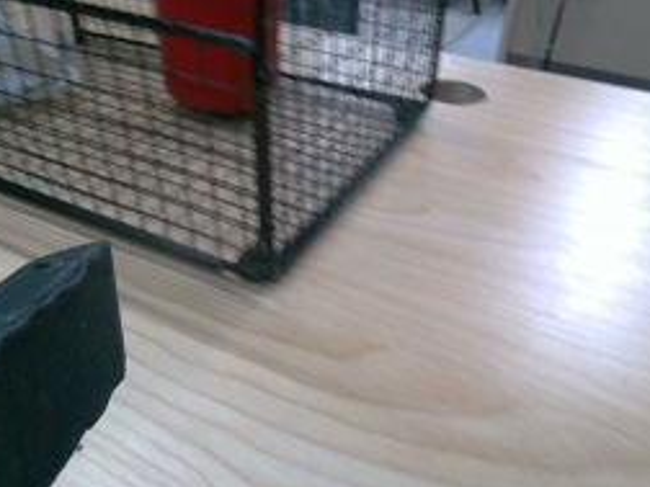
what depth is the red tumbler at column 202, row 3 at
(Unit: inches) around 11.7 inches
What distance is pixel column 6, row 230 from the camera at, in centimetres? around 26.1 centimetres
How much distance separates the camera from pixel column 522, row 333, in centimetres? around 21.2 centimetres
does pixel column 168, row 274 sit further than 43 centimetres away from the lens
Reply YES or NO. NO
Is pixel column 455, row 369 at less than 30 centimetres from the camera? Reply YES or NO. YES
